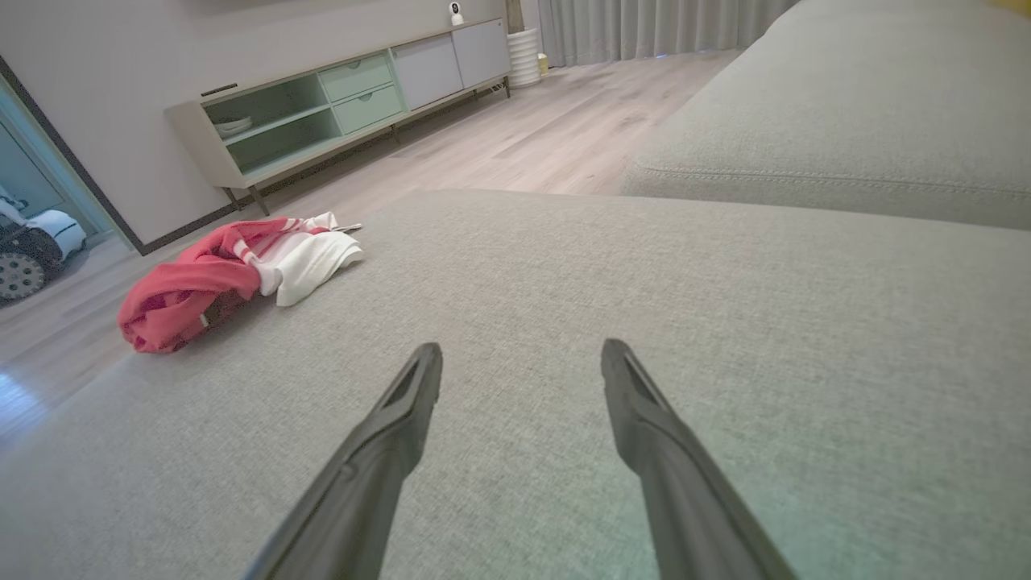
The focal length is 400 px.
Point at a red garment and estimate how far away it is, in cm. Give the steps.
Pixel: (209, 283)
Opposite edges: (190, 247), (232, 312)
Size in pixels = sqrt((232 - 190)^2 + (312 - 247)^2) = 77 px
True size ≈ 5.4 cm
Distance from the camera = focal length * true size / size in pixels = 400 * 5.4 / 77 = 28.1 cm
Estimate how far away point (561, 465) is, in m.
0.14
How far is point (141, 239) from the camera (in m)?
1.72
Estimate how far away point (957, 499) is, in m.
0.10
